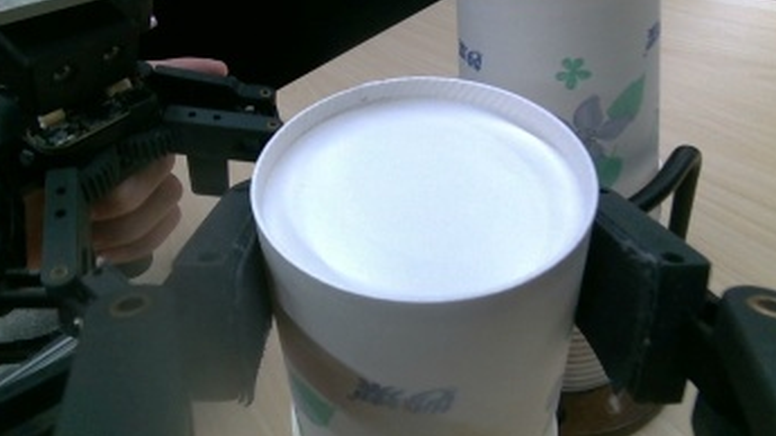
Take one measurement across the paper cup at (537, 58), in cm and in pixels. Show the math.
True size ≈ 5.4 cm
Opposite edges: (459, 58), (657, 58)
Apparent size = 657 − 459 = 198 px
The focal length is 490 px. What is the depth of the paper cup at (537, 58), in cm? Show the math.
Distance = focal length × true size / apparent size = 490 × 5.4 / 198 = 13.4 cm
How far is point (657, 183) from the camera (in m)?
0.139
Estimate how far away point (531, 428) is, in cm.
8.5
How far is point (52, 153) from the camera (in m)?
0.174
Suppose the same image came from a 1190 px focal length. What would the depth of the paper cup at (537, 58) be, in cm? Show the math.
Distance = focal length × true size / apparent size = 1190 × 5.4 / 198 = 32.5 cm
